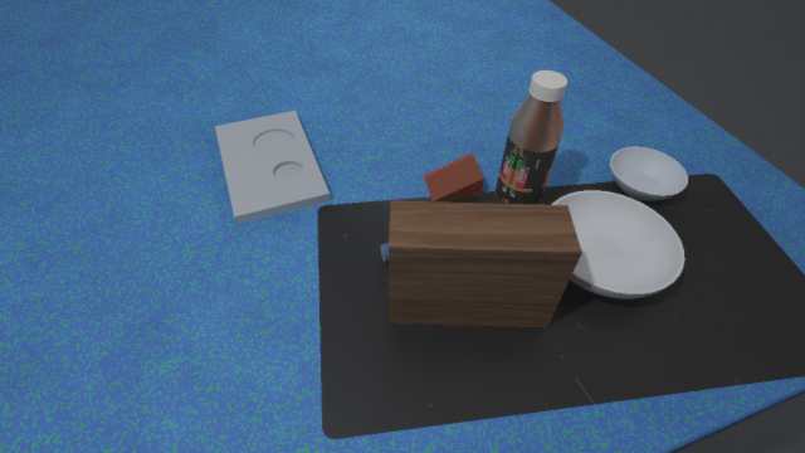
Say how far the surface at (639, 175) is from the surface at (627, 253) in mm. Approx. 129 millimetres.
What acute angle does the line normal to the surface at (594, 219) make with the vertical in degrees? Approx. 40°.
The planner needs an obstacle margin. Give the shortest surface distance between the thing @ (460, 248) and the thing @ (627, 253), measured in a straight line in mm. Approx. 9 millimetres.
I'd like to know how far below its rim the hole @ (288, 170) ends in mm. Approx. 5 millimetres.
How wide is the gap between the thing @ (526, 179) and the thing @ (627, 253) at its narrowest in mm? Approx. 20 millimetres.
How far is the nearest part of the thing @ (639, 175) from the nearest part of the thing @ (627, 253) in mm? Approx. 30 millimetres.
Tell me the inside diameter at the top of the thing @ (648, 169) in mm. Approx. 78 millimetres.
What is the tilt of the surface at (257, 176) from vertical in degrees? Approx. 90°.
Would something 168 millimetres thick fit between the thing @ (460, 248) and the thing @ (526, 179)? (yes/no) No.
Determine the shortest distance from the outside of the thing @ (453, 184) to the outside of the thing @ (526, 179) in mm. Approx. 14 millimetres.
